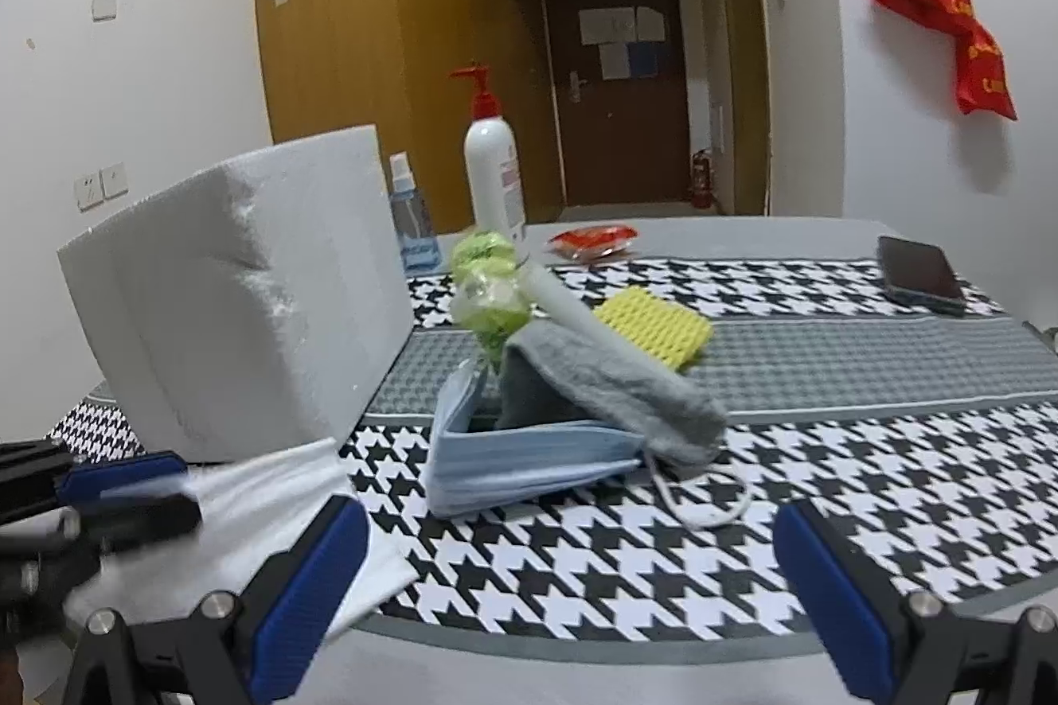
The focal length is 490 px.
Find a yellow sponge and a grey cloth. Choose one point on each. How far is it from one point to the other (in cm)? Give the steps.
Yellow sponge: at (663, 329), depth: about 28.6 cm
Grey cloth: at (557, 375), depth: about 20.5 cm
Gap across the image: about 6.6 cm
Depth gap = 28.6 - 20.5 = 8.1 cm
Straight-line distance = sqrt(gap across the image^2 + depth gap^2) = sqrt(6.6^2 + 8.1^2) = 10.4 cm
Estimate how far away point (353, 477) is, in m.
0.23
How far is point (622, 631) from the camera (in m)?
0.15
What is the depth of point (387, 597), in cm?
16.4
